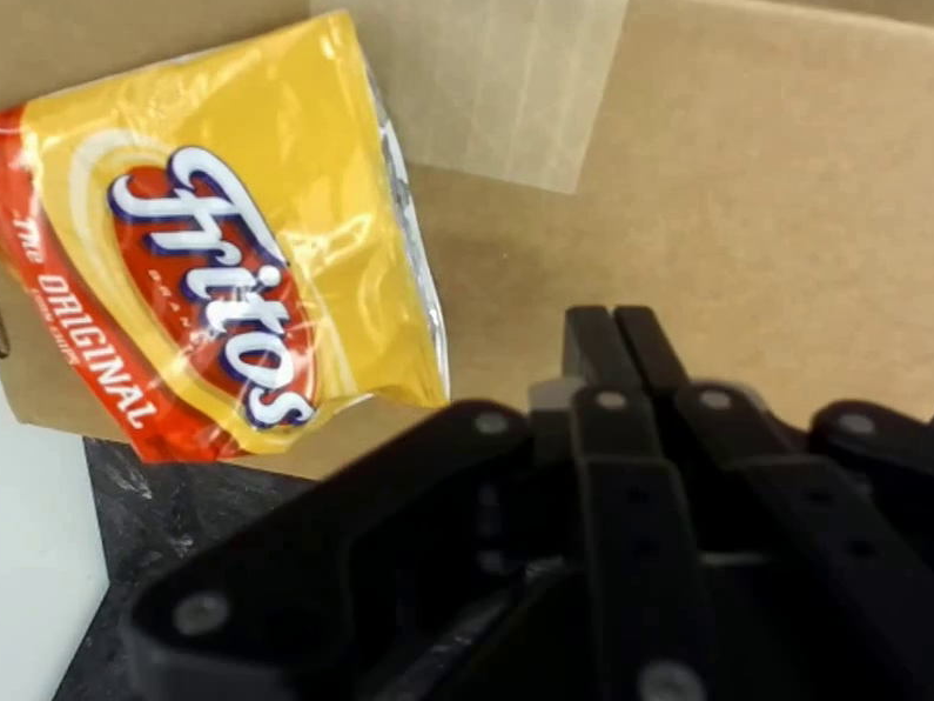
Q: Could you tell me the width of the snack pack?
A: 112 mm
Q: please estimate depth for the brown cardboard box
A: 209 mm
